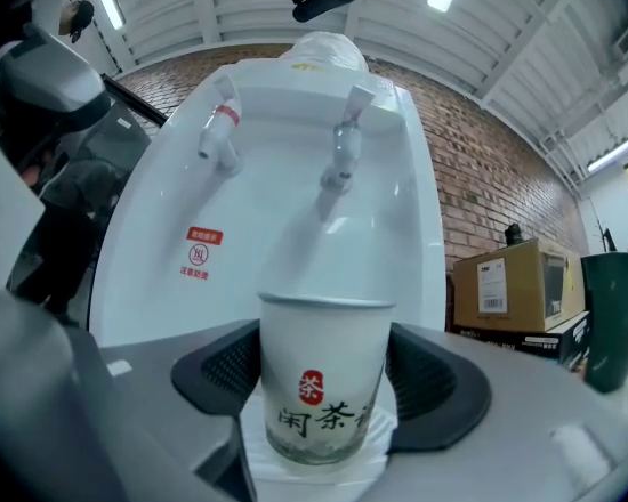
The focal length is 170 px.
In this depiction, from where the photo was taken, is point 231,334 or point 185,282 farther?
point 185,282

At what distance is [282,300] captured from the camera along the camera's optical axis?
66 millimetres

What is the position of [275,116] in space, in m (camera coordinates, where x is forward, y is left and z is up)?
(0.158, 0.044, 0.146)

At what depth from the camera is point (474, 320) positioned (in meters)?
0.392

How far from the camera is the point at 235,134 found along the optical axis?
0.155 m

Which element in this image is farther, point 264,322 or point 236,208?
point 236,208

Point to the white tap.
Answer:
(347, 128)

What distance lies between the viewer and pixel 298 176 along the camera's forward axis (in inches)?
6.03

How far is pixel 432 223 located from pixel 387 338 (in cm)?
10.7

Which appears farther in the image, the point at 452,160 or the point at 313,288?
the point at 452,160

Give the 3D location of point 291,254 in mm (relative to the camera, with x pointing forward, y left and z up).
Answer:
(142, 18, -3)

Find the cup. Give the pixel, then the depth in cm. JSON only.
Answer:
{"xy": [323, 381], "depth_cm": 6.1}

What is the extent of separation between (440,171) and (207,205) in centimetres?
92.4

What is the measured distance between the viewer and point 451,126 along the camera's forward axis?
76.3 cm

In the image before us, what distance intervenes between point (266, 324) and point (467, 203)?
964mm

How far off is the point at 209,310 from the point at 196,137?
0.571ft

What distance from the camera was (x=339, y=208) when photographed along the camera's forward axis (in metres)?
0.151

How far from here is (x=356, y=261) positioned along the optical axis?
0.475ft

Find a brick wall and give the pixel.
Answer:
[497,183]

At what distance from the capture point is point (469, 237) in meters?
0.587
